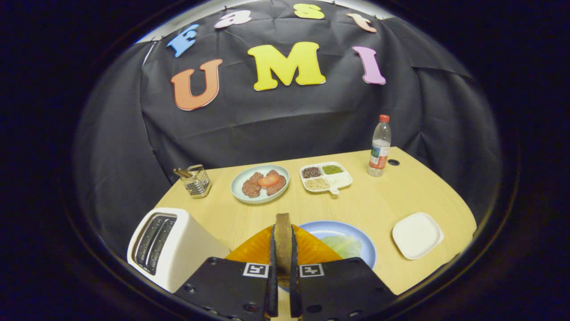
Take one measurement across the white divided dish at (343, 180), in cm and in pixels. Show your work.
True size ≈ 16.9 cm
Edges: (301, 178), (352, 178)
Size in pixels = 352 - 301 = 51 px
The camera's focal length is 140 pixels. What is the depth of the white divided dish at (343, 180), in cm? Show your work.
Depth = focal length * true size / size in pixels = 140 * 16.9 / 51 = 46.4 cm
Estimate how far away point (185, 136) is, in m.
0.62
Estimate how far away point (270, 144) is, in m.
0.71
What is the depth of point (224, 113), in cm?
61.2
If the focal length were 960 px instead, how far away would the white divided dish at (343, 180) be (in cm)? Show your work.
Depth = focal length * true size / size in pixels = 960 * 16.9 / 51 = 318.1 cm
